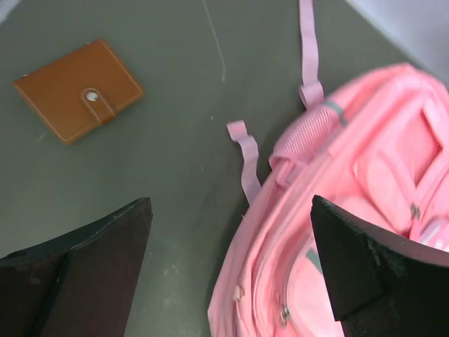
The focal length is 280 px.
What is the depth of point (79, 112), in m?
0.287
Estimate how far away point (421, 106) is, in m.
0.326
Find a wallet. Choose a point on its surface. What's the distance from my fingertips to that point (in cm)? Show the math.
Where the fingertips would meet: at (229, 204), depth ≈ 14.9 cm
Wallet: at (77, 90), depth ≈ 29.0 cm
Forward = object depth - fingertip depth = 29.0 - 14.9 = 14.1 cm
Right of the fingertips ≈ -16.2 cm
Down from the fingertips ≈ -10.3 cm
Total distance = √(forward² + right² + down²) = √(14.1² + (-16.2)² + (-10.3)²) = 23.8 cm
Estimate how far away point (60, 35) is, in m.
0.305
